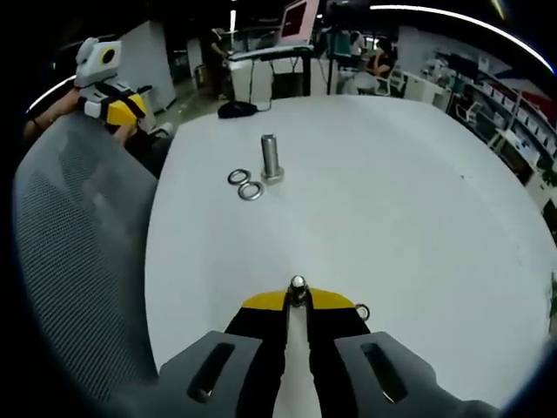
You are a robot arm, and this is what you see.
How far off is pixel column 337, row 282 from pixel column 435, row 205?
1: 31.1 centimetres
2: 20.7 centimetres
2
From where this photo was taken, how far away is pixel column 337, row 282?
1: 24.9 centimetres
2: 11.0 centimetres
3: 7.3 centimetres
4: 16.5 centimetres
4
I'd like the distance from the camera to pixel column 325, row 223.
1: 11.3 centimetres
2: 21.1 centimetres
2
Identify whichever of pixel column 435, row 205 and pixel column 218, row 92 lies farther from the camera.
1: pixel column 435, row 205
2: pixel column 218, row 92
2
